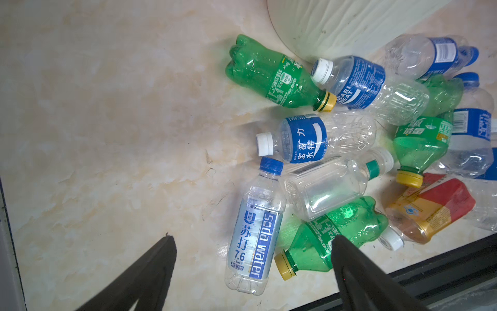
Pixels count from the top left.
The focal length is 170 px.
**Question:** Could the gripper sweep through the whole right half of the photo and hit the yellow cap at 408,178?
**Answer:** yes

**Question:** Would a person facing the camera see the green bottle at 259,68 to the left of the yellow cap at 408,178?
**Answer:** no

